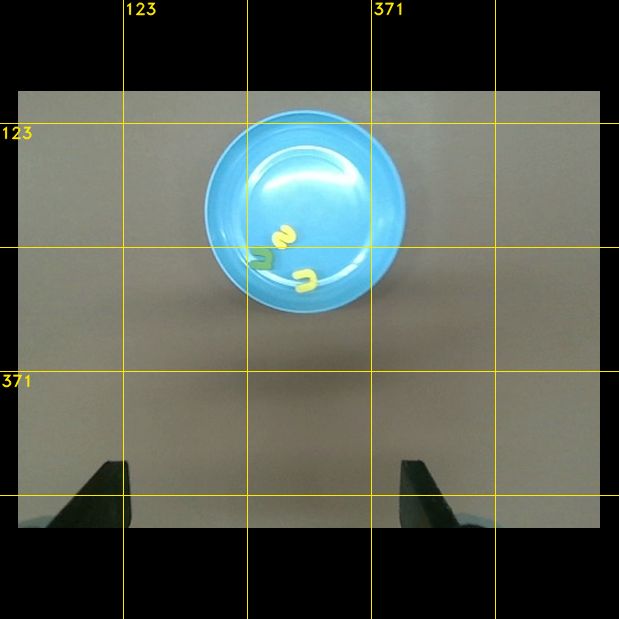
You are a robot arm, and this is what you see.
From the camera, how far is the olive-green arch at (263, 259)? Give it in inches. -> 18.8 inches.
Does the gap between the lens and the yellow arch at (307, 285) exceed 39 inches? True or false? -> False.
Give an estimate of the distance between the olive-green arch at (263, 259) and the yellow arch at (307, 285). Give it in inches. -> 2.1 inches.
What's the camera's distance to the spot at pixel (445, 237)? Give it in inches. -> 18.7 inches.
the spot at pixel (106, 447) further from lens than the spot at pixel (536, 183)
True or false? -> True.
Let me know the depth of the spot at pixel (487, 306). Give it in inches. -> 19.4 inches.
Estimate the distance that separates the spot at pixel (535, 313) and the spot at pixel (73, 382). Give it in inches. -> 20.4 inches.
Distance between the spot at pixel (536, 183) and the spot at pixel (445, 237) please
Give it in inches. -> 4.1 inches.
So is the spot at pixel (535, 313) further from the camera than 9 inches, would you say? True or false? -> True.
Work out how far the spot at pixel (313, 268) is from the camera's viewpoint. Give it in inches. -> 18.9 inches.
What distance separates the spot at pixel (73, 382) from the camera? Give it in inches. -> 20.4 inches.
